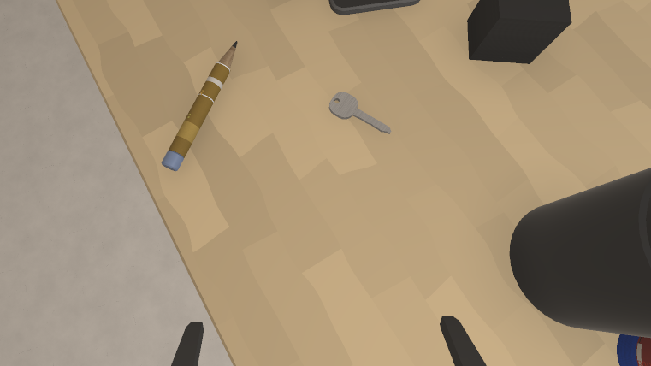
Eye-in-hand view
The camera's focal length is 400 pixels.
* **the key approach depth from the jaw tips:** 202 millimetres
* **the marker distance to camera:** 291 millimetres
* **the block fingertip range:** 253 millimetres
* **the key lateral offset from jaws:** 42 millimetres to the right
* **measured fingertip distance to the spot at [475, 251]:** 194 millimetres
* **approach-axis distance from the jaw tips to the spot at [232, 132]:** 195 millimetres
